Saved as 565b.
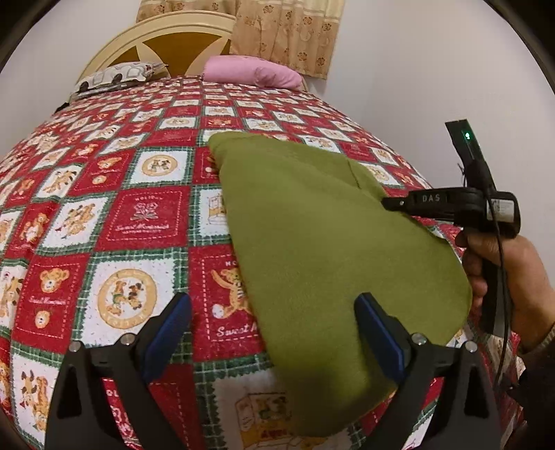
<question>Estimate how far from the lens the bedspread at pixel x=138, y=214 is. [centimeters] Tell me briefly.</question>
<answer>That's 18.0 centimeters.</answer>
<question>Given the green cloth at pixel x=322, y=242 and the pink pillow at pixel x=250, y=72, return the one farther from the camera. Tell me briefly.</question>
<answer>Farther: the pink pillow</answer>
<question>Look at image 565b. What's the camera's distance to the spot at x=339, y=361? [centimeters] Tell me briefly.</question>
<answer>That's 9.0 centimeters.</answer>
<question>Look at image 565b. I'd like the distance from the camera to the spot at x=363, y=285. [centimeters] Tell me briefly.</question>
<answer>Around 12.3 centimeters.</answer>
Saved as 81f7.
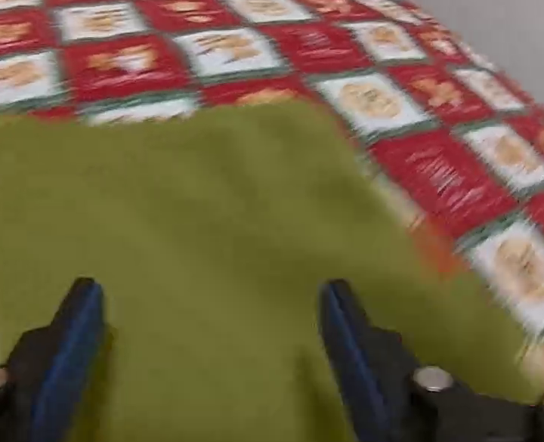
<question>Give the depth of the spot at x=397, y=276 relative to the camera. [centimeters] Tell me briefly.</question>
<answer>About 22.7 centimeters from the camera.</answer>
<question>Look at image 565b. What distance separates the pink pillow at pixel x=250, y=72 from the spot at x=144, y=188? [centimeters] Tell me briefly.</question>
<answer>Close to 99.3 centimeters.</answer>
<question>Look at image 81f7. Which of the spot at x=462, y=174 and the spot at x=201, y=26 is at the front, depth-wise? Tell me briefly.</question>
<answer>It looks like the spot at x=462, y=174 is nearer.</answer>
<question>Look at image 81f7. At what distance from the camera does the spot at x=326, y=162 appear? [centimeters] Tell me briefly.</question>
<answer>Around 27.6 centimeters.</answer>
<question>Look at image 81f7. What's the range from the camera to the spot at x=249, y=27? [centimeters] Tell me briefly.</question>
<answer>Somewhere near 42.5 centimeters.</answer>
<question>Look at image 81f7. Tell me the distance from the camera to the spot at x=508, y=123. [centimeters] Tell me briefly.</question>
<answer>The spot at x=508, y=123 sits about 41.7 centimeters away.</answer>
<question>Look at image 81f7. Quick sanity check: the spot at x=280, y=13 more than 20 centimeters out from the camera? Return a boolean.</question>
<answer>True</answer>
